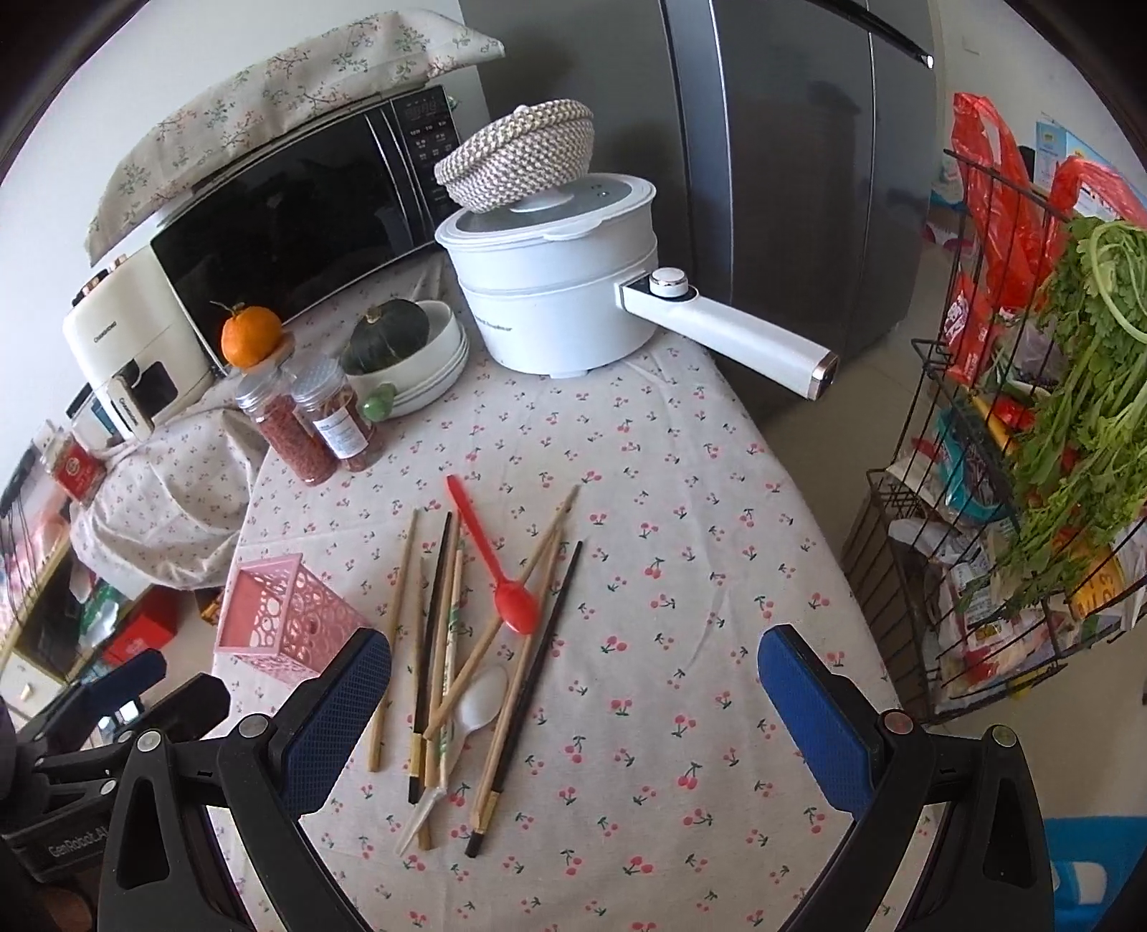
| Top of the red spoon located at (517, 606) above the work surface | 1.8 cm |
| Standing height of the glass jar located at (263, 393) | 14.9 cm |
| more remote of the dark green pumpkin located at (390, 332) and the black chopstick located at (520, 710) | The dark green pumpkin |
